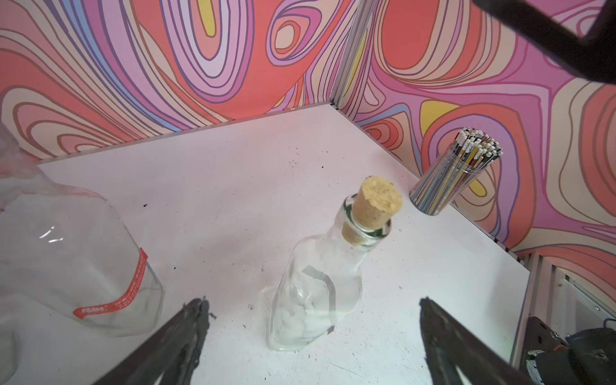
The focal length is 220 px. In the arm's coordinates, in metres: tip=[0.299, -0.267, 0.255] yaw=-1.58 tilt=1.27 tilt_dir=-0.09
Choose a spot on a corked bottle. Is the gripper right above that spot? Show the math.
Corked bottle: at (317, 297)
Going straight down, the gripper lands at: (256, 382)
Gap right in the picture ≈ 0.025 m
Gap up in the picture ≈ 0.032 m
Picture right, in the arm's axes = (cos(yaw), sin(yaw)) = (cos(-1.58), sin(-1.58)) = (-0.009, -1.000)
Picture up, in the arm's axes = (-sin(yaw), cos(yaw)) = (1.000, -0.009)
Move = gap right × picture right + gap up × picture up = 0.025 × (-0.009, -1.000) + 0.032 × (1.000, -0.009) = (0.032, -0.025) m
New position = tip + move = (0.299, -0.267) + (0.032, -0.025) = (0.331, -0.292) m
Distance to move = √(0.032² + (-0.025)²) = 0.041 m
Lined up (within 0.02 m)? 0.041 ≥ 0.02, so no
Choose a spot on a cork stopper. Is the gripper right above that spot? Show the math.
Cork stopper: at (377, 203)
Going straight down, the gripper lands at: (256, 382)
Gap right in the picture ≈ 0.025 m
Gap up in the picture ≈ 0.037 m
Picture right, in the arm's axes = (cos(yaw), sin(yaw)) = (cos(-1.58), sin(-1.58)) = (-0.009, -1.000)
Picture up, in the arm's axes = (-sin(yaw), cos(yaw)) = (1.000, -0.009)
Move = gap right × picture right + gap up × picture up = 0.025 × (-0.009, -1.000) + 0.037 × (1.000, -0.009) = (0.037, -0.025) m
New position = tip + move = (0.299, -0.267) + (0.037, -0.025) = (0.336, -0.292) m
Distance to move = √(0.037² + (-0.025)²) = 0.045 m
Lined up (within 0.02 m)? 0.045 ≥ 0.02, so no
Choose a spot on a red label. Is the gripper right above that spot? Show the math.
Red label: at (114, 306)
Going straight down, the gripper lands at: (256, 382)
Gap right in the picture ≈ -0.138 m
Gap up in the picture ≈ 0.034 m
Picture right, in the arm's axes = (cos(yaw), sin(yaw)) = (cos(-1.58), sin(-1.58)) = (-0.009, -1.000)
Picture up, in the arm's axes = (-sin(yaw), cos(yaw)) = (1.000, -0.009)
Move = gap right × picture right + gap up × picture up = -0.138 × (-0.009, -1.000) + 0.034 × (1.000, -0.009) = (0.035, 0.138) m
New position = tip + move = (0.299, -0.267) + (0.035, 0.138) = (0.334, -0.129) m
Distance to move = √(0.035² + 0.138²) = 0.142 m
Lined up (within 0.02 m)? 0.142 ≥ 0.02, so no
